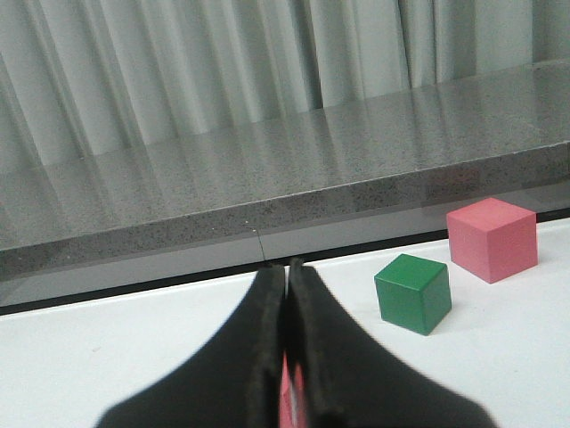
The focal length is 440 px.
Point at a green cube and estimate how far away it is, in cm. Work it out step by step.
Location: (412, 285)
Opposite edges: (376, 284), (450, 303)
Size in the image = √((450 − 376)² + (303 − 284)²) = 76 px
Physical size ≈ 7.2 cm
Depth = focal length × physical size / size in the image = 440 × 7.2 / 76 = 41.7 cm
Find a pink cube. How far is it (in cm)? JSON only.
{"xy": [492, 231], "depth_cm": 43.0}
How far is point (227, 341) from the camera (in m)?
0.080
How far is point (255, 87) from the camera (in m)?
1.135
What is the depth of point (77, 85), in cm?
114.7
